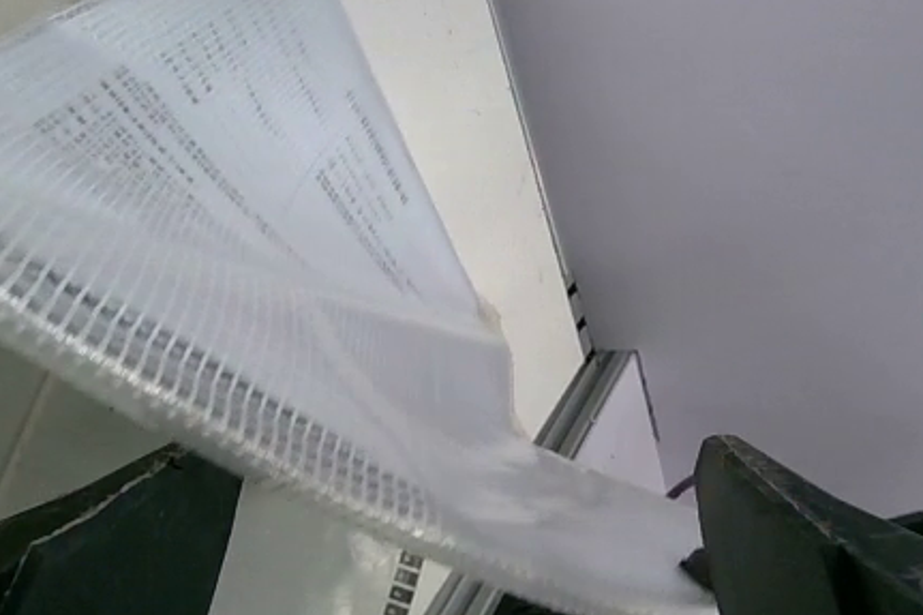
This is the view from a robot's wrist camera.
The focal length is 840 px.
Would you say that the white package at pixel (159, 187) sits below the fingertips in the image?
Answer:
no
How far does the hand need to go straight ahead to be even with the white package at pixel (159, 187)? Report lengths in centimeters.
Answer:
14.0
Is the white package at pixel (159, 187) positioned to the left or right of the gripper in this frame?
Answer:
left
